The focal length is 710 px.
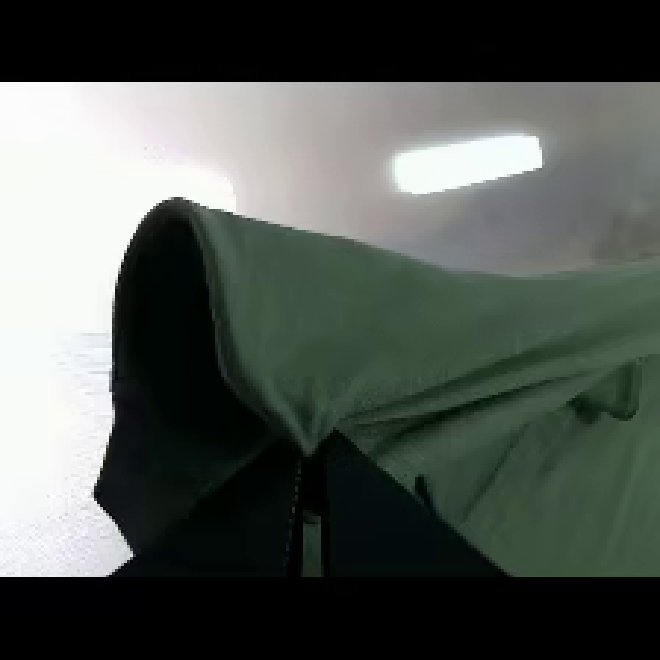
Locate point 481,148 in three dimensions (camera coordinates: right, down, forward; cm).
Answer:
(7.5, -8.3, 30.6)

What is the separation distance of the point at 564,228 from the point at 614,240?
0.163ft

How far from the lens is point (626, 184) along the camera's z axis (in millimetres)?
378

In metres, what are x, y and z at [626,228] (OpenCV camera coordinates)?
(0.170, -0.060, 0.378)

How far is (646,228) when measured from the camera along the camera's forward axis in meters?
0.39

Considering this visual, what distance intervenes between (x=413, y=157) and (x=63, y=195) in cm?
13.9

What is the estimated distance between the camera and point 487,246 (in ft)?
0.99

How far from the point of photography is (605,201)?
1.197ft

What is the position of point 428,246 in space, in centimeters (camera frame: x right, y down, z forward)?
(4.9, -3.9, 28.7)

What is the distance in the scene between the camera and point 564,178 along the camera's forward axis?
339mm

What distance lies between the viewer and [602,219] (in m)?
0.36

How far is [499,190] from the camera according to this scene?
310mm

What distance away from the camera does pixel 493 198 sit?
307 mm

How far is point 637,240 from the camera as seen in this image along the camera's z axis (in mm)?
385
